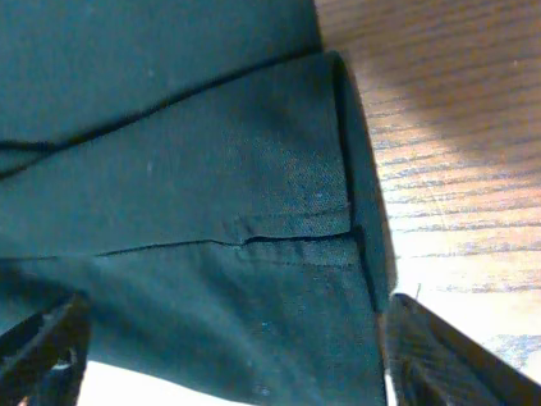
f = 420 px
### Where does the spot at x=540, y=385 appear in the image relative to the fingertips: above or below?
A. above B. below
B

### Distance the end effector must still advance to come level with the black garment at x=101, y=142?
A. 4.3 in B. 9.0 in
A

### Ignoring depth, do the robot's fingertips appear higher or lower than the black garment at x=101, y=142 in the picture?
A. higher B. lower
B

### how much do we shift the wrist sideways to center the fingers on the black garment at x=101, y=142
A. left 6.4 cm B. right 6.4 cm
A

